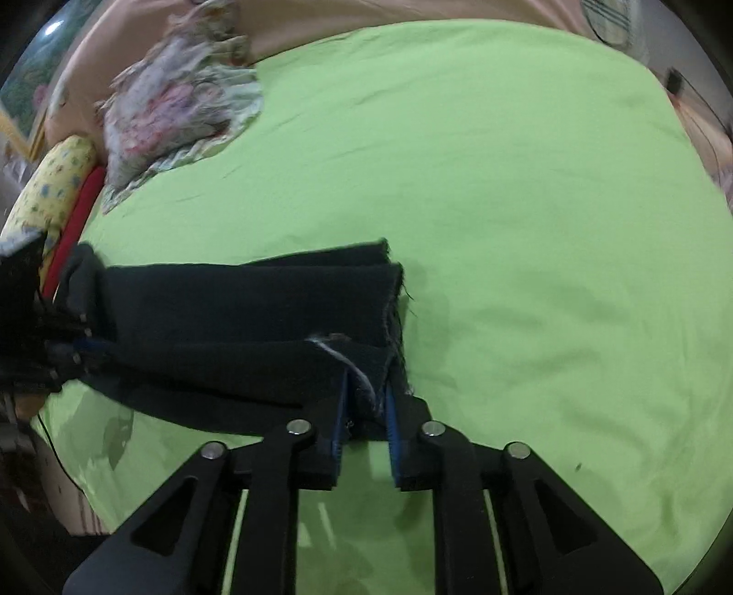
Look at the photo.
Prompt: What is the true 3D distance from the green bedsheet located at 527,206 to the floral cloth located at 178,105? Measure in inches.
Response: About 18.0 inches.

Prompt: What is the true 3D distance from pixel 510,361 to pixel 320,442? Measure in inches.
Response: About 3.5 inches.

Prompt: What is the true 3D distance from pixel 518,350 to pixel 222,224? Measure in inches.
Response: About 9.4 inches.

